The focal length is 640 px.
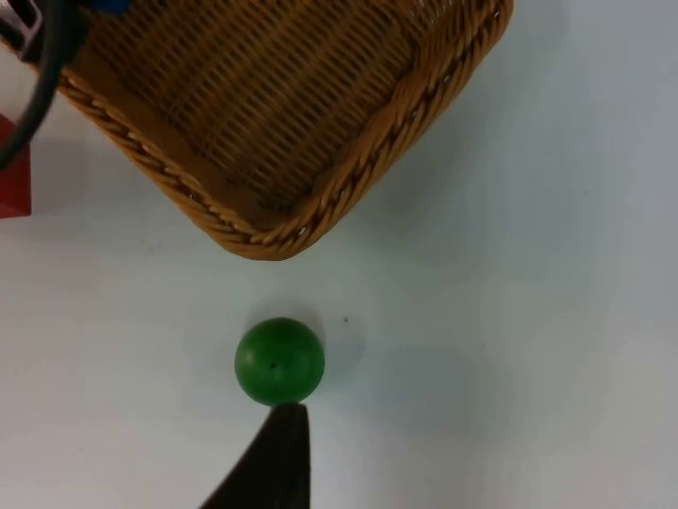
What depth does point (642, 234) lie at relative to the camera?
1.122ft

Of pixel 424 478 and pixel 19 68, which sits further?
pixel 19 68

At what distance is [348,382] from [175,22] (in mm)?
214

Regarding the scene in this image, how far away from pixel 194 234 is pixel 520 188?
177mm

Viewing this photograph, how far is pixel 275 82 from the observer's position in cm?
34.6

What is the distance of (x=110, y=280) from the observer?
1.137 ft

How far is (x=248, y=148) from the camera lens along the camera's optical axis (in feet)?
1.11

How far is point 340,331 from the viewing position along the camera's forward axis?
13.38 inches

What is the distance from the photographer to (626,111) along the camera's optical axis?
1.152 feet

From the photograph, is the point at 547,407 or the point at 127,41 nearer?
the point at 547,407

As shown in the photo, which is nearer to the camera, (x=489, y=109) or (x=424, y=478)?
(x=424, y=478)

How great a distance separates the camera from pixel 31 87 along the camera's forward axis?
362 millimetres

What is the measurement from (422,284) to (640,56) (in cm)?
17.3

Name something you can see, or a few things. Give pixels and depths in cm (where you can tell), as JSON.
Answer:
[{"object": "green ball", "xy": [278, 362], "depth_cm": 29.8}, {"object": "red cube", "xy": [12, 171]}, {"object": "basket", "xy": [266, 239], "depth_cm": 27.7}]

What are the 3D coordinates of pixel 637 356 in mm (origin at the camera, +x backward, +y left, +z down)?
(-334, -154, 43)

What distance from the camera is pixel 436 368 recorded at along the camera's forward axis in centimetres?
33.6

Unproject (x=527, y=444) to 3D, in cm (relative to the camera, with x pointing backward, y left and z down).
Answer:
(-33.0, -9.6, 8.7)

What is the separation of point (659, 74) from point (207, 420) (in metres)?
0.30
